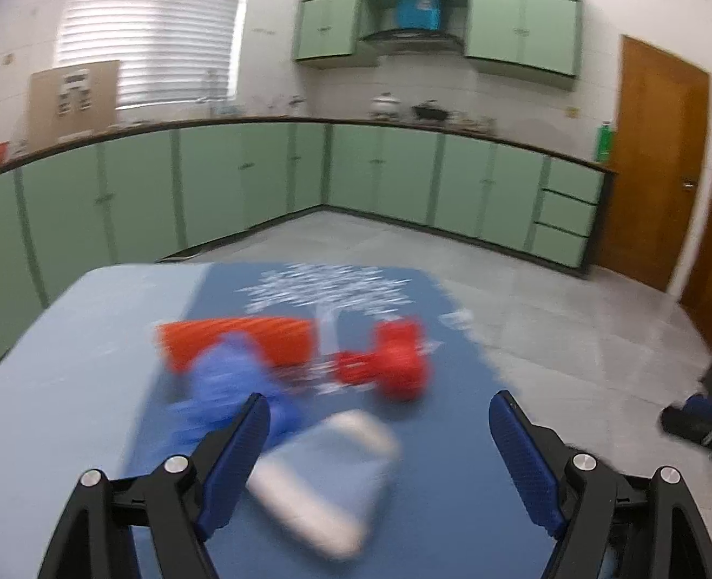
The surface at [100, 369] or the surface at [302, 220]: which one is nearer the camera?
=> the surface at [100, 369]
Looking at this photo, would you say the surface at [414, 450] is nearer to the camera than the surface at [353, 205]? Return a boolean.
=> true
Could you figure out which of the surface at [413, 72] and the surface at [645, 155] is farther away?
=> the surface at [413, 72]
How far is the surface at [426, 143] from where the picture was taken? (Unit: m)
=> around 2.06 metres
Straight-line distance, the surface at [414, 450] to the surface at [100, 369]? (Unit: m)
=> around 0.30 metres
